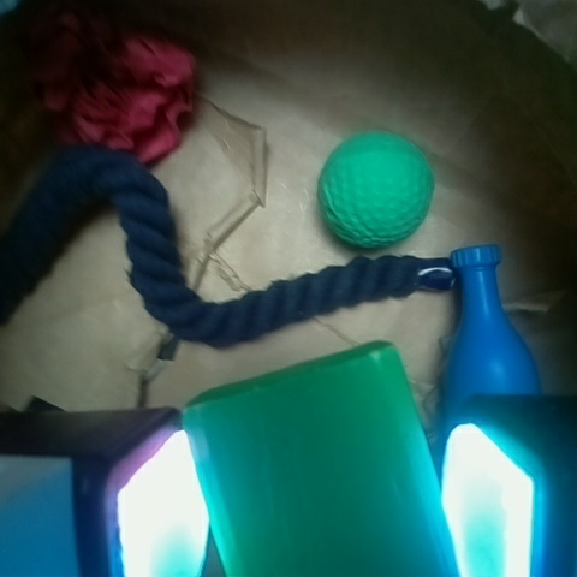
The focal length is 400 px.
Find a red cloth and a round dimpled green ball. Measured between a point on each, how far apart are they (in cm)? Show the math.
Red cloth: pixel (116, 83), depth ≈ 12.9 cm
Round dimpled green ball: pixel (374, 188), depth ≈ 13.0 cm
Difference across the image ≈ 9.4 cm
Depth difference = 13.0 - 12.9 = 0.1 cm
Distance = √(difference across the image² + depth difference²) = √(9.4² + 0.1²) = 9.4 cm
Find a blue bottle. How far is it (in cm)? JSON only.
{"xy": [483, 341], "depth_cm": 13.7}
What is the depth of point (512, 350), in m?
0.14
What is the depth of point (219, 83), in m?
0.16
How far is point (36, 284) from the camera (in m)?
0.16
